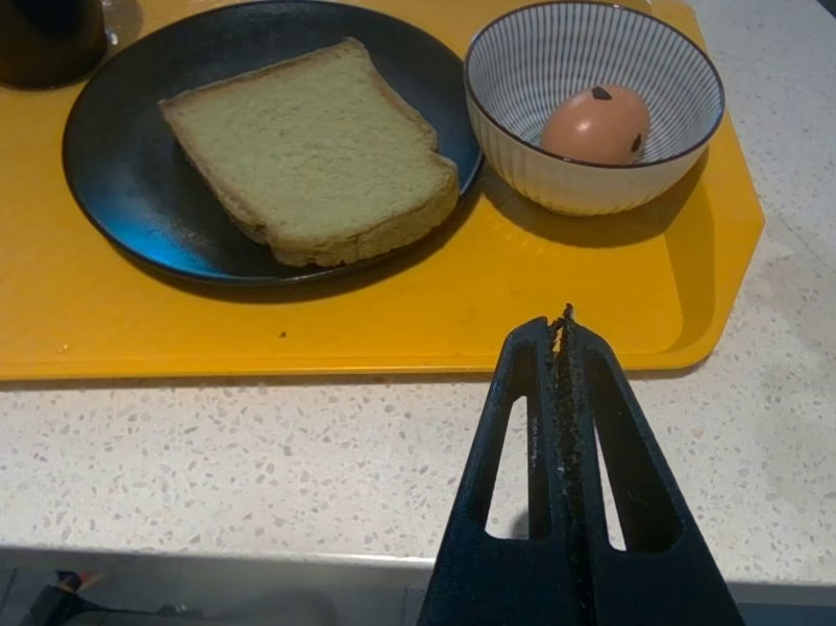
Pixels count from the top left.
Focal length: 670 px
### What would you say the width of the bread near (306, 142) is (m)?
0.101

